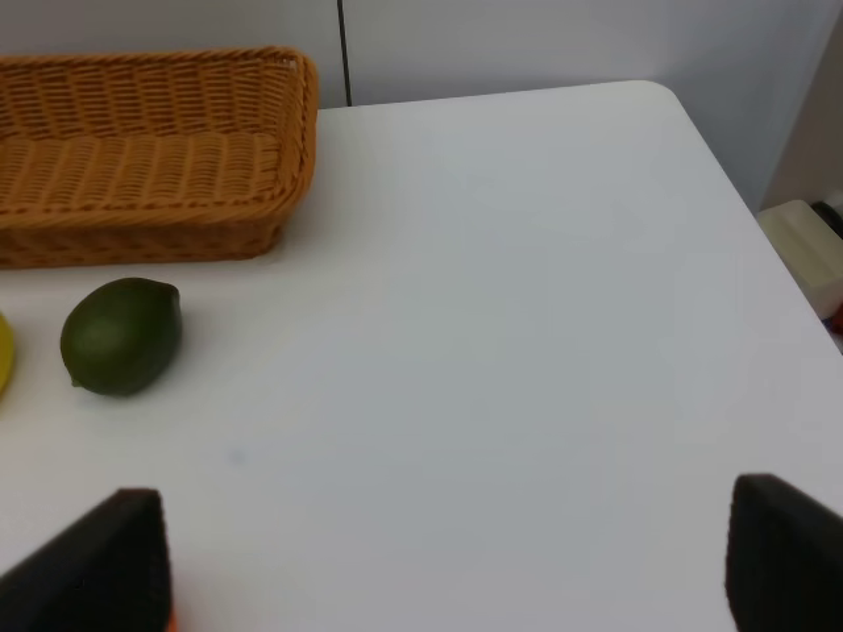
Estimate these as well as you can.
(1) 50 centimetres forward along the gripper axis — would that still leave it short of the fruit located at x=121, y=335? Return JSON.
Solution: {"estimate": false}
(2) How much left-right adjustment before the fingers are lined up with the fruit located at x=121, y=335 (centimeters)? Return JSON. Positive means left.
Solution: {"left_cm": 16.9}
